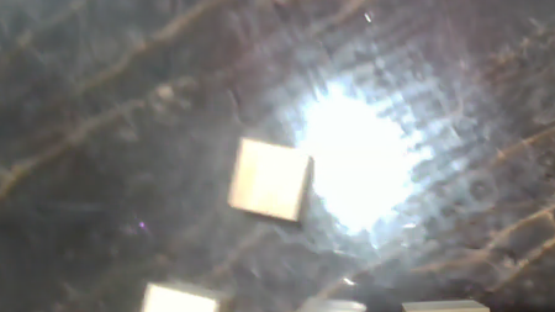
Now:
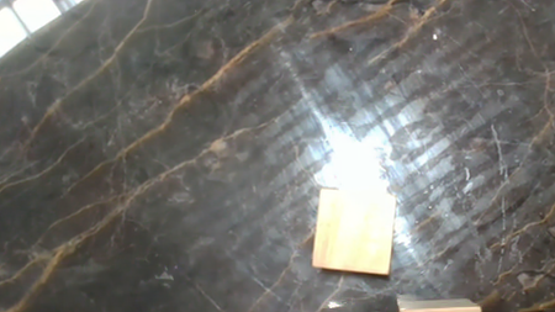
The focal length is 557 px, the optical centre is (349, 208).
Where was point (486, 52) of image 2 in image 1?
[411, 37]
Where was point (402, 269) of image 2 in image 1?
[316, 220]
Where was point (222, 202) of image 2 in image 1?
[163, 143]
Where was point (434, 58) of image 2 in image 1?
[365, 37]
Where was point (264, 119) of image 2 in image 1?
[208, 72]
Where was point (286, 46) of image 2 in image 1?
[235, 9]
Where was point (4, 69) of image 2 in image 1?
out of view
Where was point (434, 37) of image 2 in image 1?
[367, 17]
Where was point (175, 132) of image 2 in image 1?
[128, 75]
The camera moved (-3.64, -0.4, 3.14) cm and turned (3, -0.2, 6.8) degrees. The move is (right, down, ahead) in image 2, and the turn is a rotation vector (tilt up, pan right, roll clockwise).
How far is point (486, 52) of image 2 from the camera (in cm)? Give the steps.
Match in image 1: (411, 37)
Lens distortion: small
With the camera's turn undone = (411, 37) rotated by (-3, 0.2, -6.8) degrees = (393, 62)
Shift in x = 393 - 486 = -93 px
Pixels from centre = 393 - 349 = 44 px
Depth = (focal length * move right - pixels from centre * move ahead) / shift = (557 * (-3.64) - 44 * 3.14) / (-93) = (-2027.48 - 138.16) / (-93) = -2165.64 / (-93) = 23.3 cm
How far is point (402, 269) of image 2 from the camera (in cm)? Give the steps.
Match in image 1: (316, 220)
Lens distortion: small
With the camera's turn undone = (316, 220) rotated by (-3, 0.2, -6.8) degrees = (321, 253)
Shift in x = 321 - 402 = -81 px
Pixels from centre = 321 - 349 = -28 px
Depth = (focal length * move right - pixels from centre * move ahead) / shift = (557 * (-3.64) - (-28) * 3.14) / (-81) = (-2027.48 - (-87.92)) / (-81) = -1939.56 / (-81) = 23.9 cm
